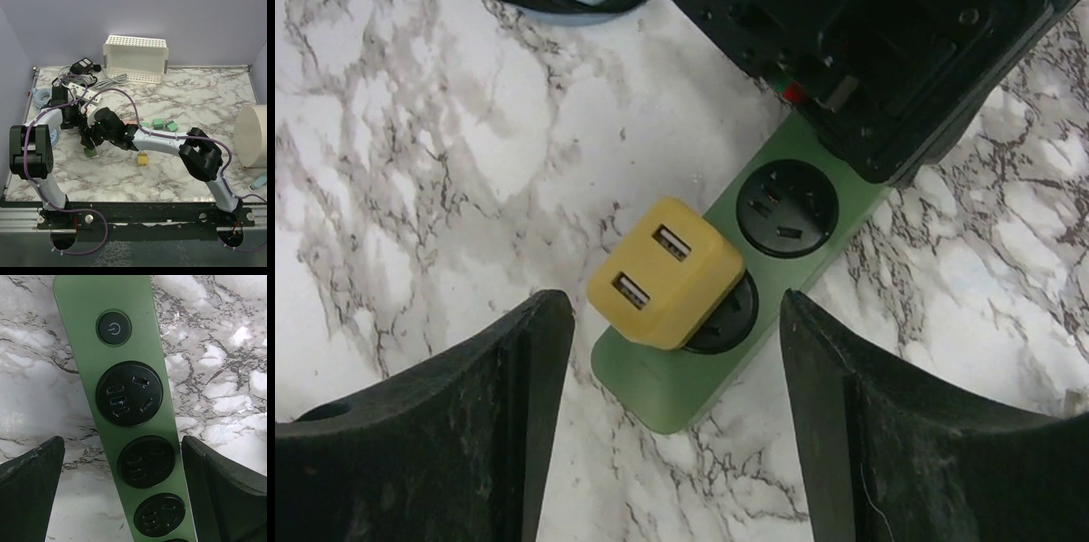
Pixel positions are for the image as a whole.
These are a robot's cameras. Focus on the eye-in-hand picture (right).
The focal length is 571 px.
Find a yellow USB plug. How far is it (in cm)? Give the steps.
Pixel: (664, 290)
Edge pixels: (618, 333), (711, 224)
Span in the image = √((711 − 618)² + (333 − 224)²) = 143 px
Actual span ≈ 4.2 cm
Depth = focal length × actual span ÷ span in the image = 571 × 4.2 ÷ 143 = 16.8 cm
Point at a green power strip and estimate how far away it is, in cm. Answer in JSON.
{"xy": [789, 221], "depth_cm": 20.6}
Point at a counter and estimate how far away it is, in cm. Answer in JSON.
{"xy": [396, 175], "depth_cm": 27.6}
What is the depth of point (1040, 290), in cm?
21.4
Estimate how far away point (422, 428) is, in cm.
6.9
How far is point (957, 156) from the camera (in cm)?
22.9
